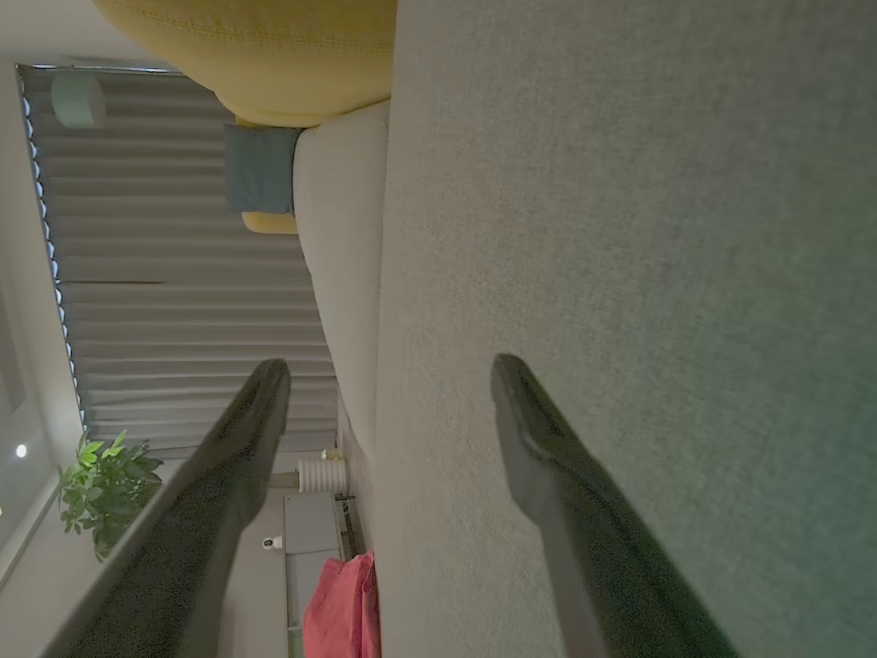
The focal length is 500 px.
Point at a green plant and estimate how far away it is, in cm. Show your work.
Position in the image: (107, 490)
Opposite edges: (67, 531), (134, 444)
Size in the image = √((134 - 67)² + (531 - 444)²) = 110 px
True size ≈ 69.9 cm
Depth = focal length · true size / size in the image = 500 · 69.9 / 110 = 317.7 cm
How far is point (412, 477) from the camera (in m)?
0.32
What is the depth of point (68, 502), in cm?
330.2
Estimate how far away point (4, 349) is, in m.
3.38
